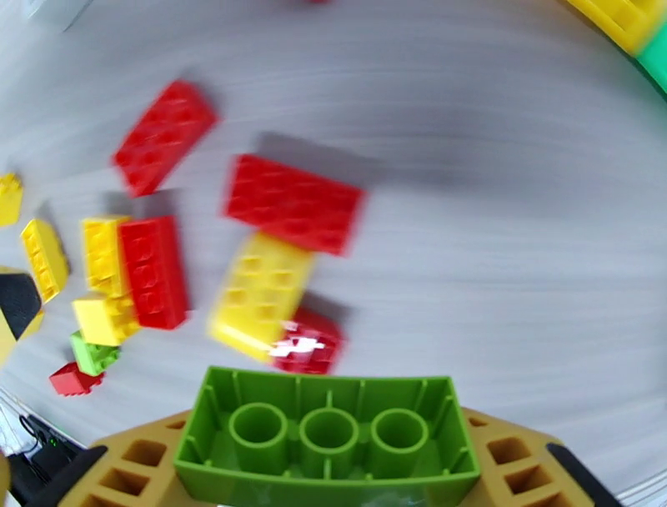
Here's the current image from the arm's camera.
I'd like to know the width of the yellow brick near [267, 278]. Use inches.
The real width of the yellow brick near [267, 278] is roughly 1.3 inches.
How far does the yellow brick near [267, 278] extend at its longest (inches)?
The true length of the yellow brick near [267, 278], not its pixel size, is 2.1 inches.
